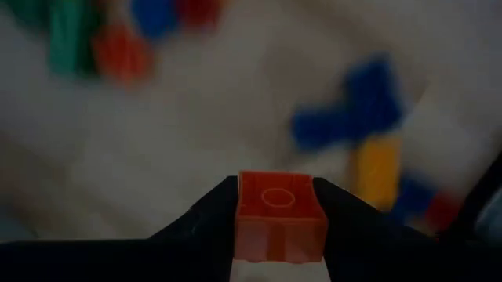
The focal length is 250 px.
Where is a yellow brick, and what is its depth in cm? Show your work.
Location: (377, 155)
Edges: (354, 172), (399, 173)
Span in pixels = √((399 − 354)² + (173 − 172)²) = 45 px
True span ≈ 4.1 cm
Depth = focal length × true span ÷ span in pixels = 250 × 4.1 ÷ 45 = 22.8 cm
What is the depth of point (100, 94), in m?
0.224
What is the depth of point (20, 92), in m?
0.216
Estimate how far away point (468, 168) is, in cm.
27.4
